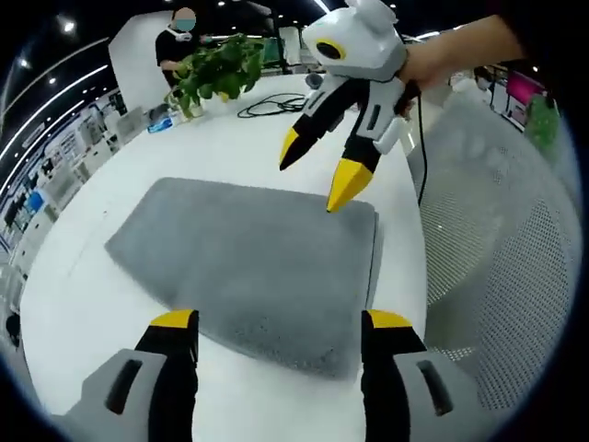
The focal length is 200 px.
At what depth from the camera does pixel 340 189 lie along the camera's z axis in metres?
0.144

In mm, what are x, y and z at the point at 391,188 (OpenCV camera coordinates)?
(148, -51, 254)

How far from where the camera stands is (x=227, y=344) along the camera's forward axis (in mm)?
136

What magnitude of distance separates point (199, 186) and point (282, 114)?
36.4 centimetres

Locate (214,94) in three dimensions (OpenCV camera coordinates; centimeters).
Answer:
(-26.1, -44.6, 52.8)

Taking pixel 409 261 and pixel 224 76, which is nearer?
pixel 409 261

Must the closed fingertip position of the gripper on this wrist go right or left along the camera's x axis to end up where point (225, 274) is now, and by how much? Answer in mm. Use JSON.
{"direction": "left", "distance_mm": 60}

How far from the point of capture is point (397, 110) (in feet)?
0.384

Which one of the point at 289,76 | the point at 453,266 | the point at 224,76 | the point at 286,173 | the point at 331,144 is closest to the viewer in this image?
the point at 453,266

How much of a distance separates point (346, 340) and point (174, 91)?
0.872 metres

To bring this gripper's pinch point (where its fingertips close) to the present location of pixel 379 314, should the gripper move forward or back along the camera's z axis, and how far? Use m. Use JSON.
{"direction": "back", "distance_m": 0.031}

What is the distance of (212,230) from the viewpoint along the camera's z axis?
213 mm

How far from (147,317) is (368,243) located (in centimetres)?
25.5

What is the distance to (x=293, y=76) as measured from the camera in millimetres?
1191

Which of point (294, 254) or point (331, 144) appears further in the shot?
point (331, 144)

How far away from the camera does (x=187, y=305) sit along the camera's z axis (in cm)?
15.6

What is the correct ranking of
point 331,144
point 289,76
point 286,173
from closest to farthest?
point 286,173
point 331,144
point 289,76

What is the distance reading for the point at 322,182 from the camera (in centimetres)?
27.3

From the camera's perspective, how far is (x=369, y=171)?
137 millimetres

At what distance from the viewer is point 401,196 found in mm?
241

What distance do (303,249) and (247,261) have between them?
55 mm

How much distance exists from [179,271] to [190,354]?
0.142 m

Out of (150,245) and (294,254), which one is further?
(150,245)

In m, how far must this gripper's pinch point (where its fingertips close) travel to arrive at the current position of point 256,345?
0.051

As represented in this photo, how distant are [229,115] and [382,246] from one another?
0.631 metres

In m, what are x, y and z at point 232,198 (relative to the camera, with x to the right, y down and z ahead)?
(-0.076, -0.033, 0.246)

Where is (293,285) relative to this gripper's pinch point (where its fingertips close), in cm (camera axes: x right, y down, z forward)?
(0.5, 0.3, 3.6)
